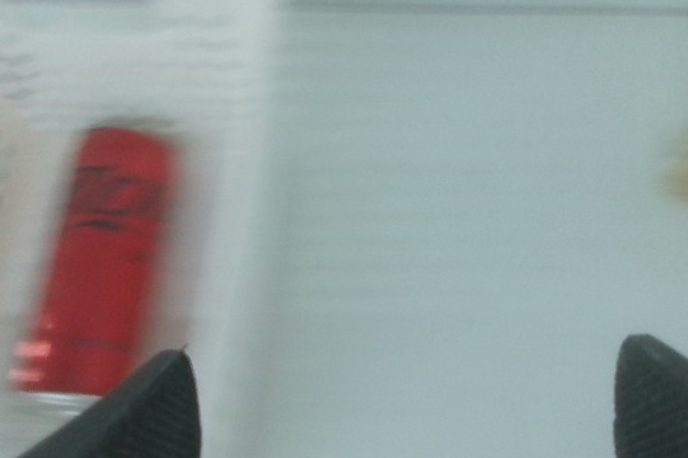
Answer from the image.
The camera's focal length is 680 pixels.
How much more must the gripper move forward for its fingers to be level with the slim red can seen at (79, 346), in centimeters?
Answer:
roughly 18.5 centimeters
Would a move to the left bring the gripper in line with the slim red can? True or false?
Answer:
true
